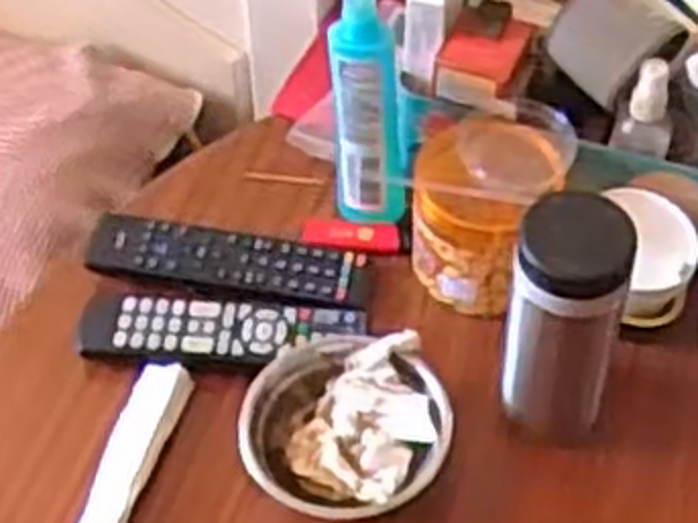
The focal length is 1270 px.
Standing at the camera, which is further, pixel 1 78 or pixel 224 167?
pixel 1 78

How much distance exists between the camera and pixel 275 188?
91.8 cm

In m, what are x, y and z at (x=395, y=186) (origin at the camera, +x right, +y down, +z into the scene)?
(0.032, -0.052, 0.871)

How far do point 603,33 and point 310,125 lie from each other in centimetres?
23.3

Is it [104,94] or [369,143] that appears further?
[104,94]

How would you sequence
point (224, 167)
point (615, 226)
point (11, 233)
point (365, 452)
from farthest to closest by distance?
point (11, 233) > point (224, 167) > point (365, 452) > point (615, 226)

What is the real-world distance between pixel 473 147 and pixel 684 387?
20.8 cm

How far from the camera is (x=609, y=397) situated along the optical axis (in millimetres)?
804

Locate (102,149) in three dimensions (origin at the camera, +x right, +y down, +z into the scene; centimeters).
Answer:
(-20.5, -9.4, 106.9)

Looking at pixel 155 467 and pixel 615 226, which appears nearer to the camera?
pixel 615 226

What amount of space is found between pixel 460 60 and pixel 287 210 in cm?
16.4

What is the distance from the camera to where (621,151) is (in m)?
0.846

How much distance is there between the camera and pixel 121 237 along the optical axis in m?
0.852

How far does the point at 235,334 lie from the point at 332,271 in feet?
0.272

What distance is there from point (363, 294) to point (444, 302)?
55 millimetres

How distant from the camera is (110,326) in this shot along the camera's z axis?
32.41 inches

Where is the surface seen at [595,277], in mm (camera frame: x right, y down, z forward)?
(132, 9, 672)

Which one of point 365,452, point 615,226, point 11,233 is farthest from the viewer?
point 11,233

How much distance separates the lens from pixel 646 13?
31.83 inches

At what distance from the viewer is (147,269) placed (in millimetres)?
845

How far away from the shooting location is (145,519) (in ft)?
2.482

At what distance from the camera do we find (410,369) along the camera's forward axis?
778 mm

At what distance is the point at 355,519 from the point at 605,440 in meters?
0.167
